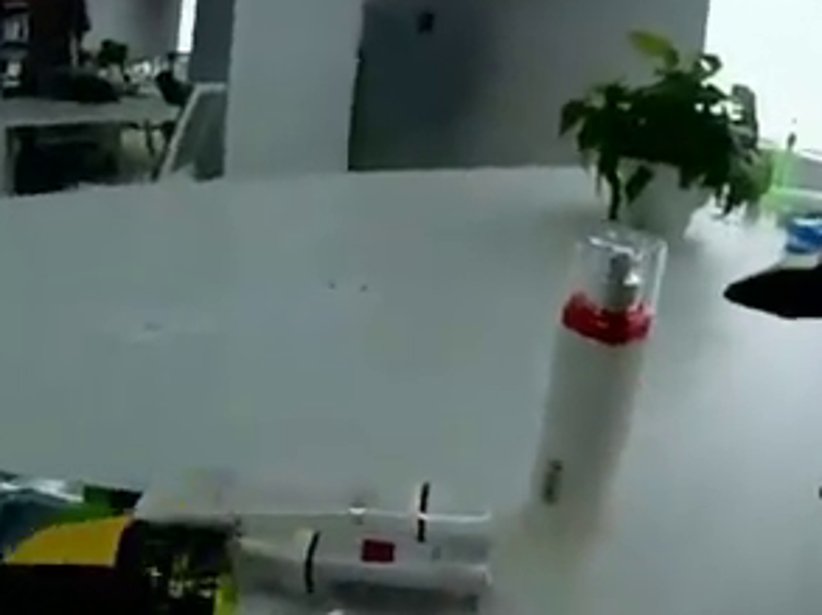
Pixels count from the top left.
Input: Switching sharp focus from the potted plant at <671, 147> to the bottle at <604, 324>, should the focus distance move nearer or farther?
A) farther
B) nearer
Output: B)
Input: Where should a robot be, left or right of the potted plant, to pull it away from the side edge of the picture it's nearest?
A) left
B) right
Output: A)
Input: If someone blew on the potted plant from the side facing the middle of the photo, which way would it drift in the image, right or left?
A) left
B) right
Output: B)
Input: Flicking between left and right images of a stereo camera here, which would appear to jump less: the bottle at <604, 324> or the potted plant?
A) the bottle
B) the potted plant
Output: B)
